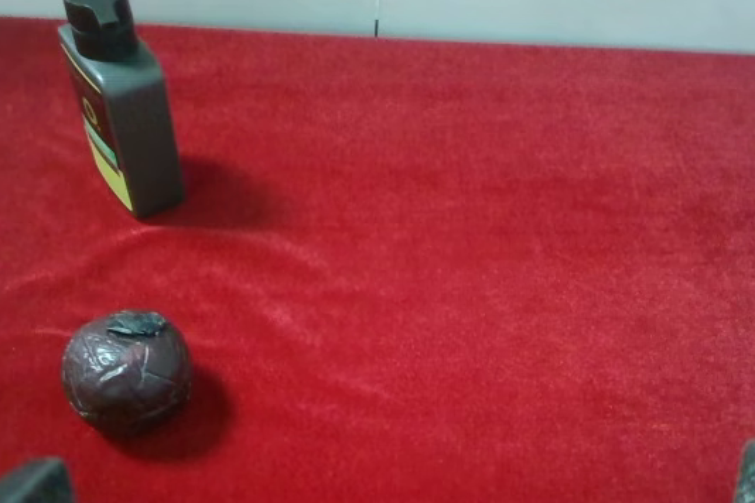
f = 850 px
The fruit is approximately 6 cm in width.
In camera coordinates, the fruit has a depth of 38 cm.
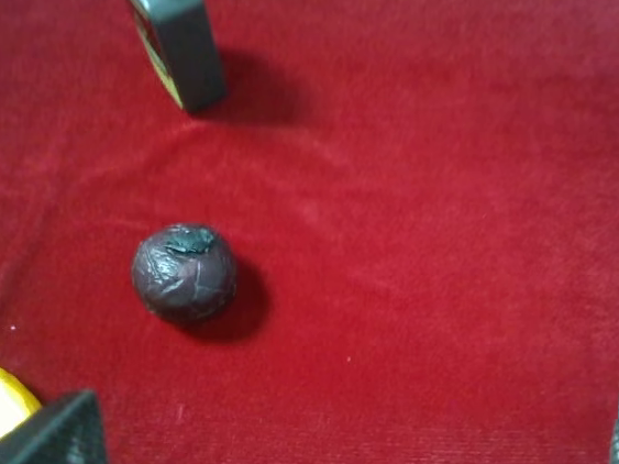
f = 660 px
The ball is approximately 6 cm in width.
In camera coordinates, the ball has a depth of 36 cm.
